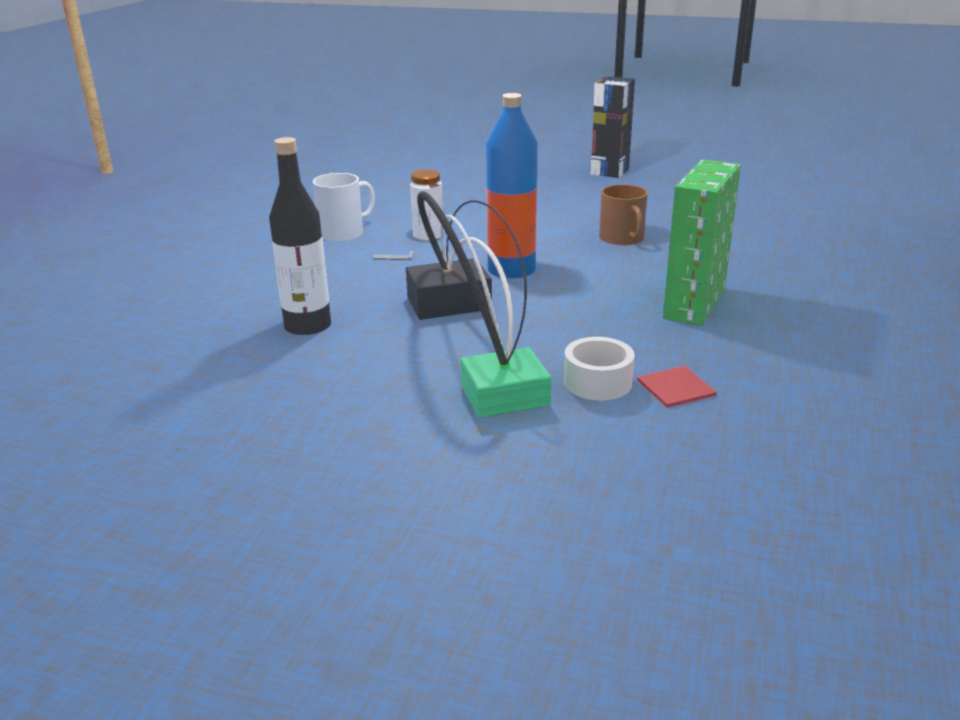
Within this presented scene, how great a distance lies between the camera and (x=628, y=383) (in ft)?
4.095

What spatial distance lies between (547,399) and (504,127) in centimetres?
51.6

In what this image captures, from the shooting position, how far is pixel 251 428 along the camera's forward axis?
3.910ft

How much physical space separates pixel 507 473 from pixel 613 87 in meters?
1.191

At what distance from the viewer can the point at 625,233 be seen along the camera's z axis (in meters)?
1.714

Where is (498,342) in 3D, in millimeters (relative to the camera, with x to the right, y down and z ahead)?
(25, -24, 1212)

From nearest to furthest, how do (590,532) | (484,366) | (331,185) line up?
(590,532) → (484,366) → (331,185)

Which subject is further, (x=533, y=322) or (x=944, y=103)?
(x=944, y=103)

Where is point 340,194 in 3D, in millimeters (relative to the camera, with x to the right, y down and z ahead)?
(-268, -318, 1724)

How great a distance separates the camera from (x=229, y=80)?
3.068 meters

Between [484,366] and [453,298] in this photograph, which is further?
[453,298]

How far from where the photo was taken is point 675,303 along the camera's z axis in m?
1.430

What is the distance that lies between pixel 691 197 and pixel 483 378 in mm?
432

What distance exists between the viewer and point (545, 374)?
3.969 ft

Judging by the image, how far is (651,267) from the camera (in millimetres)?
1632

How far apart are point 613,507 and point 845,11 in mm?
3607

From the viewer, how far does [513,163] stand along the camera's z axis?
1.496 m
